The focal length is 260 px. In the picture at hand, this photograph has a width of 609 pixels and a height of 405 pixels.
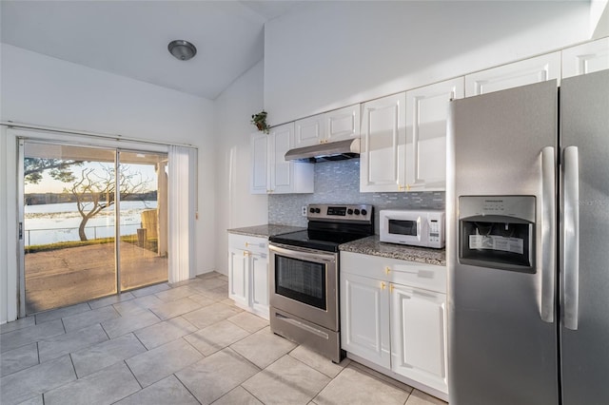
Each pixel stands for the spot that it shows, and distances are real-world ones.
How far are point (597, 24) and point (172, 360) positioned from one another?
3614 millimetres

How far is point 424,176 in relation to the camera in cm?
200

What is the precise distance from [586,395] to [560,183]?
873 mm

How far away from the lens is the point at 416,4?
6.87ft

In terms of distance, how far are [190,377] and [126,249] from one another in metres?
2.64

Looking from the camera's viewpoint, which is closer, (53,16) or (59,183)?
(53,16)

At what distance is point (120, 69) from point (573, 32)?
4.62 m

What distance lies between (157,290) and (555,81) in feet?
15.0

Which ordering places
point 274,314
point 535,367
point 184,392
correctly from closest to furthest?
point 535,367, point 184,392, point 274,314

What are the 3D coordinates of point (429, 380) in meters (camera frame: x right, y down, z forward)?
(0.81, 1.15, 1.67)

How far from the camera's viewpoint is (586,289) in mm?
1053

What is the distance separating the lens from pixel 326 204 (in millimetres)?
2854

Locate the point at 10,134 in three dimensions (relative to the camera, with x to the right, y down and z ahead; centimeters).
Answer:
(-323, -75, 285)

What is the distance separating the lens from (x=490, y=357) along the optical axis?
1.26 metres

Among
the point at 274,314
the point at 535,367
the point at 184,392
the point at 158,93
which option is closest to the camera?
the point at 535,367

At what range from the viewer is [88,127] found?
132 inches

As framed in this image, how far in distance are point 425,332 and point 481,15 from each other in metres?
2.19

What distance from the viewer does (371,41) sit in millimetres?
2355

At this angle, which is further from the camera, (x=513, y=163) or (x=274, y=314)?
(x=274, y=314)

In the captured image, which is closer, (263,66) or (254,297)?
(254,297)

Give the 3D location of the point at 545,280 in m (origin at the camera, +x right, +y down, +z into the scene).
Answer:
(1.05, 0.34, 1.12)

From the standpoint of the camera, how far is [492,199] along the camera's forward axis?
1256 millimetres

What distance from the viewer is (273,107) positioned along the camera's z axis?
314 centimetres
